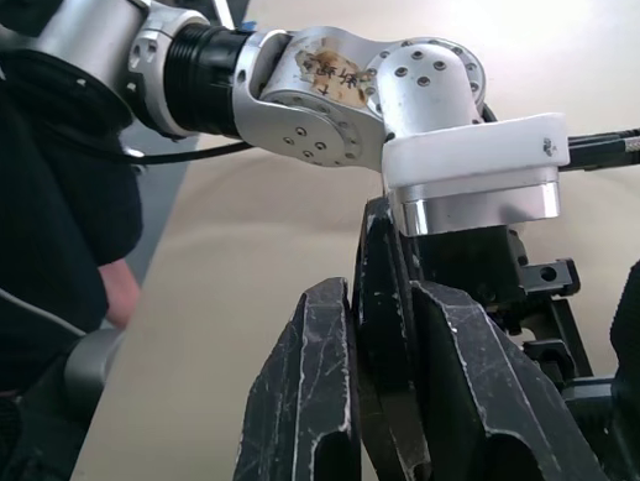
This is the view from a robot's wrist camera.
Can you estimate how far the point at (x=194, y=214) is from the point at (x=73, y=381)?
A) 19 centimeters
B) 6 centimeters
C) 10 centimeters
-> A) 19 centimeters
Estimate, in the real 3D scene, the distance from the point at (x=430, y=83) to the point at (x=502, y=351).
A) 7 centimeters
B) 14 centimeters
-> B) 14 centimeters
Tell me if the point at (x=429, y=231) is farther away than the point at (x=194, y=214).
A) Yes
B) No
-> B) No
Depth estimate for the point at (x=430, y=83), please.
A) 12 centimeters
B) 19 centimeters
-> B) 19 centimeters
